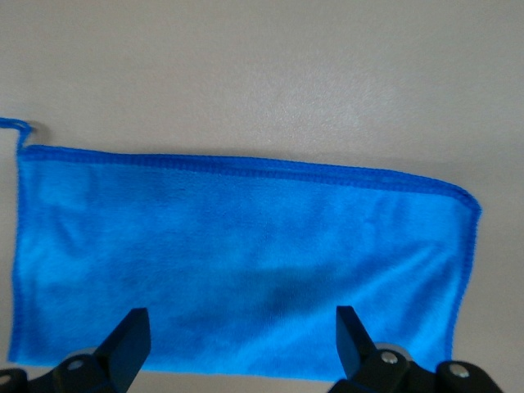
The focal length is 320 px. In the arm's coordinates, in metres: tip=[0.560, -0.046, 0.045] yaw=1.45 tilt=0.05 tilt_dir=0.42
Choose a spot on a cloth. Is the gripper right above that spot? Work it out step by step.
Cloth: pixel (241, 251)
Where the gripper would land: (245, 277)
Error right in the picture ≈ -0.002 m
Error up in the picture ≈ 0.018 m
Picture right, in the arm's axes = (cos(yaw), sin(yaw)) = (cos(1.45), sin(1.45)) = (0.121, 0.993)
Picture up, in the arm's axes = (-sin(yaw), cos(yaw)) = (-0.993, 0.121)
Move = error right × picture right + error up × picture up = -0.002 × (0.121, 0.993) + 0.018 × (-0.993, 0.121) = (-0.018, 0.000) m
New position = tip + move = (0.560, -0.046) + (-0.018, 0.000) = (0.542, -0.046) m
Distance to move = √((-0.018)² + 0.000²) = 0.018 m
Lined up (within 0.02 m)? 0.018 < 0.02, so yes
